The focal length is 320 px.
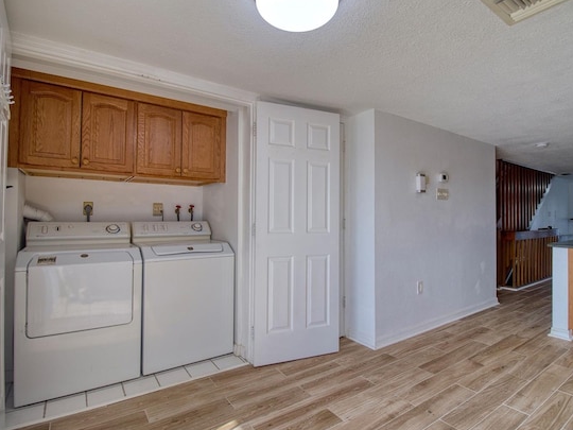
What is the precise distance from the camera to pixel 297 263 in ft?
9.03

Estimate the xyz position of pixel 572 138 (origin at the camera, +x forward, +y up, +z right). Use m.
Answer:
(3.81, 0.94, 3.51)

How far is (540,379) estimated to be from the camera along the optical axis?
7.72 feet

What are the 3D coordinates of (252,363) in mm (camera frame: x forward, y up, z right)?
(2619, -1214, -279)

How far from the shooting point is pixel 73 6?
1.57 meters

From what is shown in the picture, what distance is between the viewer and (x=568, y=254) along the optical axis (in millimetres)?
3197

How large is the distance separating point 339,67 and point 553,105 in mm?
2072

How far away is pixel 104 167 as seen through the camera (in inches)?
97.6

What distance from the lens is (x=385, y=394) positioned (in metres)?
2.18

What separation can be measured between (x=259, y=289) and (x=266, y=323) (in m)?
0.29

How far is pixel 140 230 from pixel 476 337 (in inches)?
134

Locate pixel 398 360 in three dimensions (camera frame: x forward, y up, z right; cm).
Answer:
(269, -124, 95)

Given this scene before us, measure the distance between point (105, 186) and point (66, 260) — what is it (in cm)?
96

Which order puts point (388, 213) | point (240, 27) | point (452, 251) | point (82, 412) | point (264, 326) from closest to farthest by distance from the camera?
point (240, 27), point (82, 412), point (264, 326), point (388, 213), point (452, 251)

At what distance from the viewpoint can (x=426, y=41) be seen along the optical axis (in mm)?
1790

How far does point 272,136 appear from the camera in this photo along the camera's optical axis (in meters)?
2.65

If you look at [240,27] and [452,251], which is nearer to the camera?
[240,27]

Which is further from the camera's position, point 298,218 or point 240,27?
point 298,218

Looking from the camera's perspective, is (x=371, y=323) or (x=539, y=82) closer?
(x=539, y=82)

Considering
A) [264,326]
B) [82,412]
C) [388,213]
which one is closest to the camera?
[82,412]

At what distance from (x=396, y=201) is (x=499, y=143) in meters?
2.16

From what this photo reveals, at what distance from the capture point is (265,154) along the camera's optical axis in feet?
8.61

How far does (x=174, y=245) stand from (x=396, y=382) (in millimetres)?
2016
